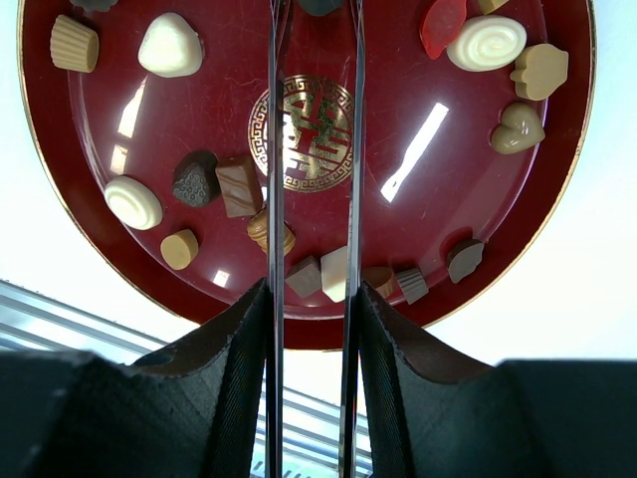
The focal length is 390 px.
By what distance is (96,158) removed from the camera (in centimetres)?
24.1

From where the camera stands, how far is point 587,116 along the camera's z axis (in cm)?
20.2

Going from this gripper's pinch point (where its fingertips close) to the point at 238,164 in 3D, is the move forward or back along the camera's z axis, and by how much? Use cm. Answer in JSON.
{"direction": "forward", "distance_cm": 7.9}

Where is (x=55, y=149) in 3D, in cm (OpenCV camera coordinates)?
(-15.3, -5.1, 22.3)

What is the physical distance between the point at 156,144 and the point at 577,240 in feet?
0.938

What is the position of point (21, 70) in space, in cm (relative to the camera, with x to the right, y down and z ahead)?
(-15.2, -8.5, 19.6)

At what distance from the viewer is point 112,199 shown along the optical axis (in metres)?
0.242

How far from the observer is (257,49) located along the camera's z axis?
0.211 m

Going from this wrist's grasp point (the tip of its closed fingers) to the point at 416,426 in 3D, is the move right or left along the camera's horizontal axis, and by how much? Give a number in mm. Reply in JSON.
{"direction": "right", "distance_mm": 17}

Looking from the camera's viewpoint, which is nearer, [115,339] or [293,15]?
[293,15]

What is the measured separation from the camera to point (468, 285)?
0.863 ft

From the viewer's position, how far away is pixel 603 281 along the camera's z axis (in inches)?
11.13

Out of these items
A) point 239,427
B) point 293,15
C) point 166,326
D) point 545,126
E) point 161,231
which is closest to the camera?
point 239,427

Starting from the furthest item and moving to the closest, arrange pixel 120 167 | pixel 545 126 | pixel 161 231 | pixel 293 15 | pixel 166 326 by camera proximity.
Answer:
pixel 166 326
pixel 161 231
pixel 120 167
pixel 545 126
pixel 293 15

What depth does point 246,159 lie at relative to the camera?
9.23 inches

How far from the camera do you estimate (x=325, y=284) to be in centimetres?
24.7

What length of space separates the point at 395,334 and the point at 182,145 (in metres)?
0.195

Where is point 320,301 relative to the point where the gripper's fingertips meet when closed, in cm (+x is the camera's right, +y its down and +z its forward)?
(0.4, 2.8, 13.9)

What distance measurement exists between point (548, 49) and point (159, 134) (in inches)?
8.61

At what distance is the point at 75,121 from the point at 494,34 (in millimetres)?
238

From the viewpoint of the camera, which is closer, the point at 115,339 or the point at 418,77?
the point at 418,77

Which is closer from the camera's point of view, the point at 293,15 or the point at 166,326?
the point at 293,15

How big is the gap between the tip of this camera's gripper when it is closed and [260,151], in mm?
118

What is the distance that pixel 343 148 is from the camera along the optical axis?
236 millimetres

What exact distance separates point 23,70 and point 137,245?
118 millimetres

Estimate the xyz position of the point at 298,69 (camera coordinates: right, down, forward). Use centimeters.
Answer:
(-1.2, -9.4, 21.5)

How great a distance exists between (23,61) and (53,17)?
2.7 cm
